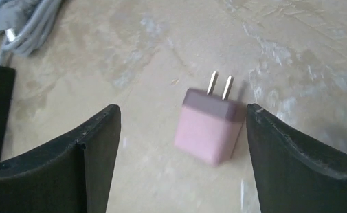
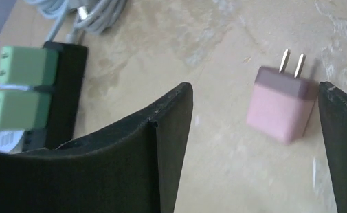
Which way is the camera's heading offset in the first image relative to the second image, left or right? right
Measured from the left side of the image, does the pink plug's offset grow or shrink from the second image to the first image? shrink
